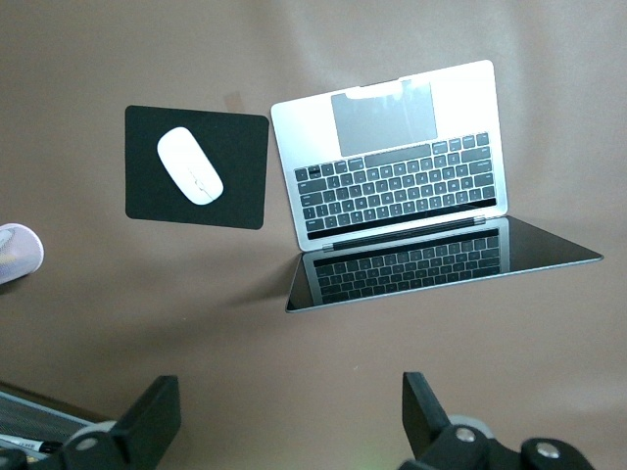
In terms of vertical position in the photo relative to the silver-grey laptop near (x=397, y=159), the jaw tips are further down.
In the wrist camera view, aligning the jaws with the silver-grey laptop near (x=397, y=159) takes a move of 4.8 inches to the right and 5.6 inches up.
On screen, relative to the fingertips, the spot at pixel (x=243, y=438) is lower.
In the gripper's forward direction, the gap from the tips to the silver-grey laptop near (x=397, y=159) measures 14.9 inches.
